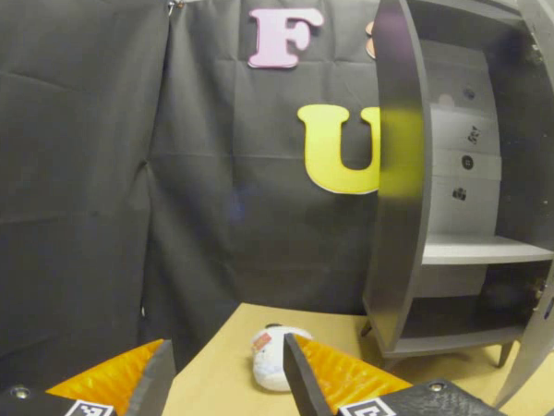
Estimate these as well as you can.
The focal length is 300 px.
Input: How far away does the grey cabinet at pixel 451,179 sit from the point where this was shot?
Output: The grey cabinet at pixel 451,179 sits about 73.0 cm away.
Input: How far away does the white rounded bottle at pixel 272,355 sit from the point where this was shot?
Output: The white rounded bottle at pixel 272,355 sits about 54.8 cm away.
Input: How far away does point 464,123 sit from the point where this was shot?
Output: Point 464,123 sits about 71.7 cm away.
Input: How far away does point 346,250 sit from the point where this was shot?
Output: Point 346,250 sits about 95.6 cm away.
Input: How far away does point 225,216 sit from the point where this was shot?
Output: Point 225,216 sits about 100.0 cm away.
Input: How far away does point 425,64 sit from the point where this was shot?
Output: Point 425,64 sits about 72.3 cm away.
